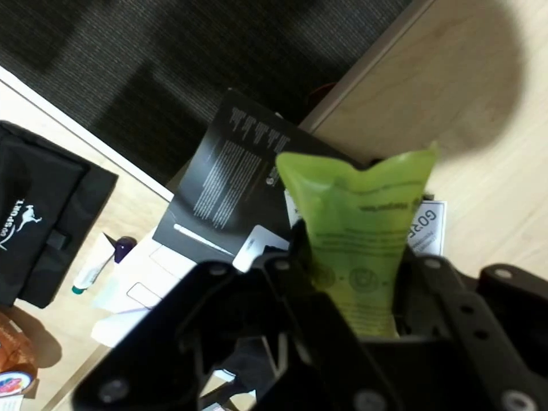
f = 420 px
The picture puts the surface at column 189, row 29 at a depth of 97.0 centimeters.
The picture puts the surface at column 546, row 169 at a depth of 33.4 centimeters.
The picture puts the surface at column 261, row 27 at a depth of 98.9 centimeters.
